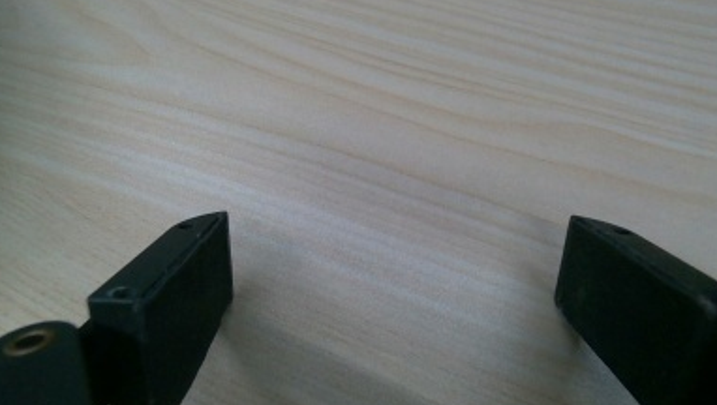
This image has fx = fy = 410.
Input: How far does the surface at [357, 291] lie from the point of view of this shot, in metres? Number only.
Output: 0.104
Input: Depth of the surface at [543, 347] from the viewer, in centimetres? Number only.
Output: 9.8
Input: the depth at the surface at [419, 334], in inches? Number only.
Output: 3.9
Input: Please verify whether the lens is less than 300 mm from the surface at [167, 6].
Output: Yes
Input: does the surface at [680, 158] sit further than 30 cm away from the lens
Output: No
